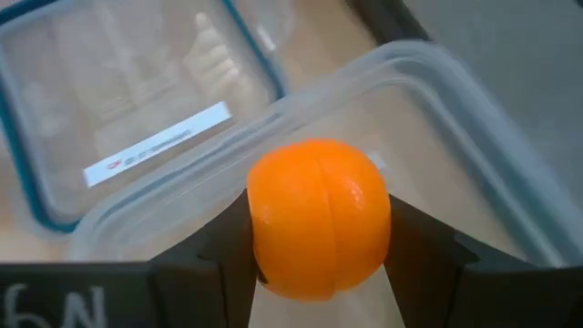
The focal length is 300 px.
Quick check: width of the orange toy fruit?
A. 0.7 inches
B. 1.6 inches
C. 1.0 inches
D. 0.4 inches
B. 1.6 inches
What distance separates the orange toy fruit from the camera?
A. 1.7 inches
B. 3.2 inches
B. 3.2 inches
